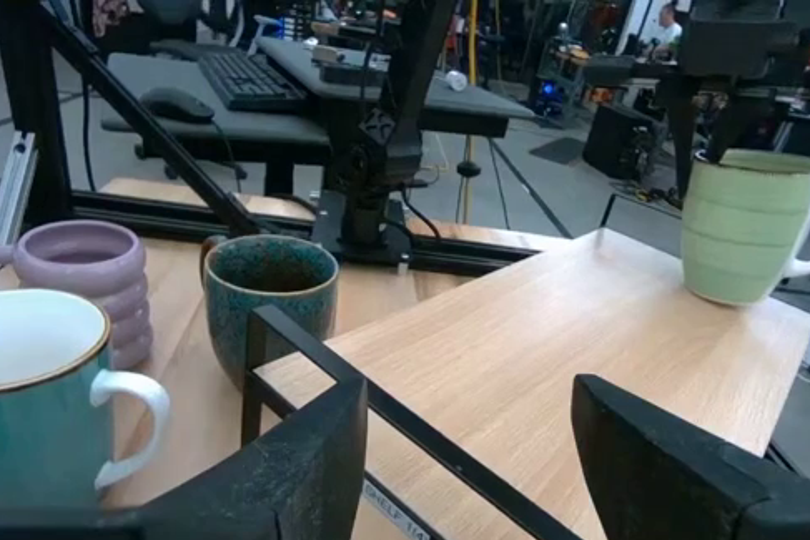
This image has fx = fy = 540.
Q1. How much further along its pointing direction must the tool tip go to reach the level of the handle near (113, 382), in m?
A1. Approximately 0.162m.

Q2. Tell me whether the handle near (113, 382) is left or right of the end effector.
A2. Left.

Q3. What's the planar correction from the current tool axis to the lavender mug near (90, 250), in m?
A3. Left by 0.277m / down by 0.055m.

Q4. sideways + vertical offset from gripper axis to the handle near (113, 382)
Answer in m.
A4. Left by 0.180m / down by 0.088m.

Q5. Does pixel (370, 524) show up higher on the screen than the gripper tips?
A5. No.

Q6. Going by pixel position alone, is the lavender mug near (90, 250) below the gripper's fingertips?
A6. No.

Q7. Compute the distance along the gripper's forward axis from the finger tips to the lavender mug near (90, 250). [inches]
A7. Approximately 12.5in.

